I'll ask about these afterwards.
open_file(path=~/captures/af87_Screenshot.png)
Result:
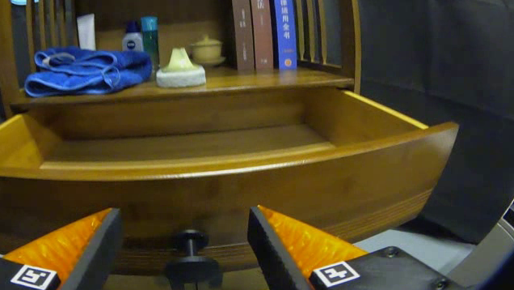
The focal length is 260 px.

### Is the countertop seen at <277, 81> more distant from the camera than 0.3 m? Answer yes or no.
Yes

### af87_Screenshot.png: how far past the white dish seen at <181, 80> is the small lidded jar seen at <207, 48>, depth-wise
Around 0.186 m

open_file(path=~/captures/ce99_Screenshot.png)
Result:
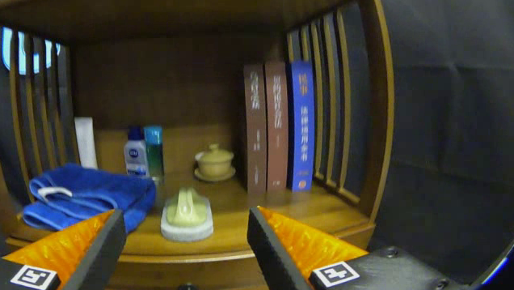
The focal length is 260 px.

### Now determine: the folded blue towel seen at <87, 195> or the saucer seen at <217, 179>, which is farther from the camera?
The saucer

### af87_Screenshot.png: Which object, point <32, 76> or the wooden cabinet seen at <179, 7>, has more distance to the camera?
The wooden cabinet seen at <179, 7>

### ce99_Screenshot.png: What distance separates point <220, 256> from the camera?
Around 0.307 m

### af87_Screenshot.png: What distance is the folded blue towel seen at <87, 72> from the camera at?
Around 0.310 m

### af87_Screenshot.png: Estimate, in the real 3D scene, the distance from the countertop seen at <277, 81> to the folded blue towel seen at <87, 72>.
Around 0.283 m

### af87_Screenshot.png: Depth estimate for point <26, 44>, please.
Around 0.643 m

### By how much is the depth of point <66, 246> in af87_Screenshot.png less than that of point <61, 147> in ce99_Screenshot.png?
0.349 m

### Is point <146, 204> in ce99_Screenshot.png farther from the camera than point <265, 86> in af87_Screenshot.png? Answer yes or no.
Yes

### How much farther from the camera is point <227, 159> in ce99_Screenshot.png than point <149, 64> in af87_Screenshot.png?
0.095 m

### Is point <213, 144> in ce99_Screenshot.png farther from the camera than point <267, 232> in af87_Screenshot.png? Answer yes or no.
Yes

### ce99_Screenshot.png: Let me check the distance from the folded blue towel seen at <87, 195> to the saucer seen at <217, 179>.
Around 0.276 m

